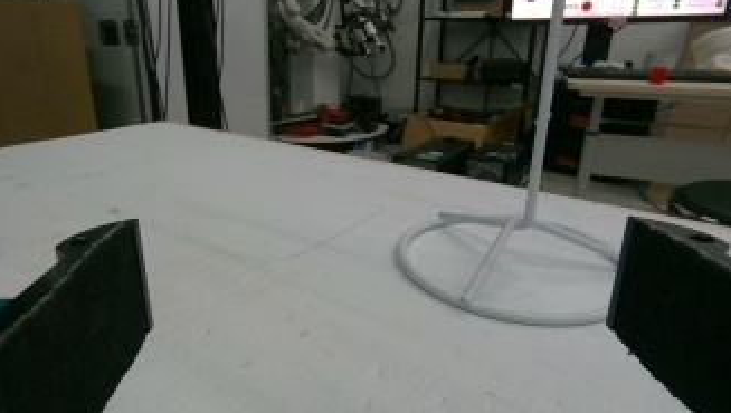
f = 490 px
**Has the spot at (50, 12) got more than 0.7 metres of space between it and the camera? True or false?**
True

**how far between the spot at (434, 47) and the spot at (206, 280)**
3.49 metres

**Depth to the spot at (434, 47), please.**
3.51 metres

**Tell me the distance between the camera and the spot at (206, 280).**
0.27 metres

**Which is nearer in depth, the spot at (296, 353) or the spot at (381, 1)?**
The spot at (296, 353)

**How distant is the spot at (39, 92) from the spot at (296, 353)?**
2.01 metres

